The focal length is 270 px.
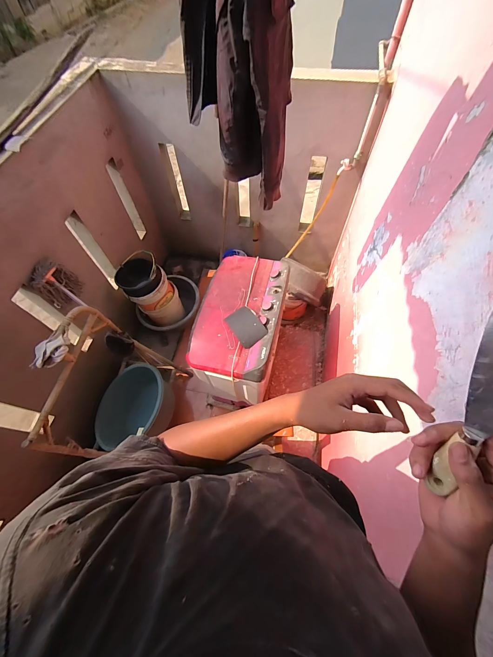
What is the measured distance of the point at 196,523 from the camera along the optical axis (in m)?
0.212

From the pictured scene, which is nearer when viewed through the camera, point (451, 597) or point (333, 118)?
point (451, 597)

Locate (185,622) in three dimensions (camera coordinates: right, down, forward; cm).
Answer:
(-3.5, 16.9, 15.5)

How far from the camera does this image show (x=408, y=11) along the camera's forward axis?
3.921 ft

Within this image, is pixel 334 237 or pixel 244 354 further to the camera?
pixel 334 237

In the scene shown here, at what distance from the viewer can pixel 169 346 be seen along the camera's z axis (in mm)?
2318

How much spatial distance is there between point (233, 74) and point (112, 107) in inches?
60.19

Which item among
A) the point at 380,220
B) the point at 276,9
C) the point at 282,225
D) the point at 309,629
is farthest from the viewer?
the point at 282,225

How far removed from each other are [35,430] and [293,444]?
1480 millimetres

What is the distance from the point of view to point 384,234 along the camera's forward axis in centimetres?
115.0

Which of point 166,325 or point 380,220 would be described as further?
point 166,325

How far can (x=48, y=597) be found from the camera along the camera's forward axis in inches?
5.83

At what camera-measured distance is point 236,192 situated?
2.116 metres

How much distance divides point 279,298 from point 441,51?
1.006m

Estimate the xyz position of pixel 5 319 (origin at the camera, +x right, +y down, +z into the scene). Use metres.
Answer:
(-1.095, -0.041, 1.230)

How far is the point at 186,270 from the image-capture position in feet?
8.737

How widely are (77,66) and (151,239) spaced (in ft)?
3.612

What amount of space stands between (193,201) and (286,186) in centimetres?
80.0

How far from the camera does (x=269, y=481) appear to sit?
0.318 meters

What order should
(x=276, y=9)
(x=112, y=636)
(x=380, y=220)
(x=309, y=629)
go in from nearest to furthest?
1. (x=112, y=636)
2. (x=309, y=629)
3. (x=276, y=9)
4. (x=380, y=220)

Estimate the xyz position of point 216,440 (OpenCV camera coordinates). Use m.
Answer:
(-0.044, 0.163, 0.393)

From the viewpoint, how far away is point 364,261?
4.563ft

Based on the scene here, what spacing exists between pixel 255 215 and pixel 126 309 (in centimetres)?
126.0
